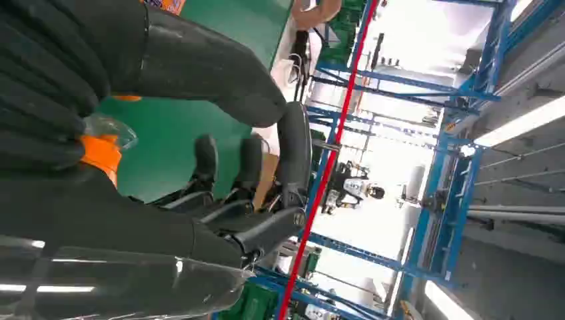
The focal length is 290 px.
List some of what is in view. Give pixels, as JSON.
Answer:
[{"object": "clear cap", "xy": [106, 130]}]

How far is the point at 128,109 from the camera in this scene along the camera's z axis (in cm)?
39.6
